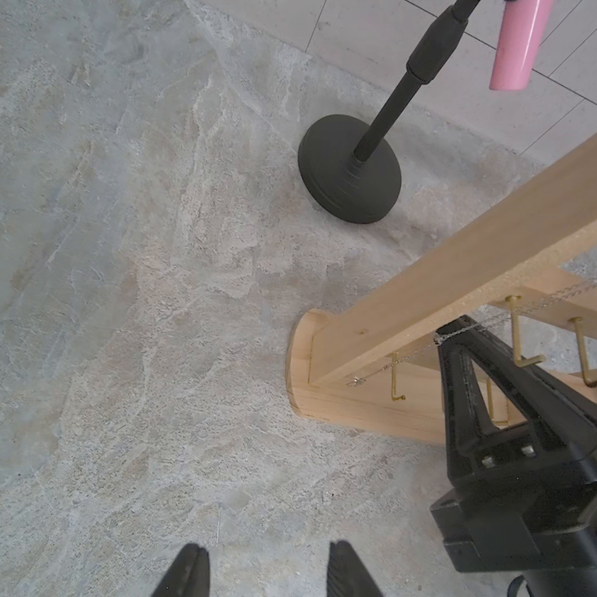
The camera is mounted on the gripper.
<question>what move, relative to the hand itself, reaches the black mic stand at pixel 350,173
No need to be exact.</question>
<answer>0.08 meters right / 0.05 meters up / 0.34 meters forward</answer>
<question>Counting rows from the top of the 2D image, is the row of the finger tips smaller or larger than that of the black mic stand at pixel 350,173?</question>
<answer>larger</answer>
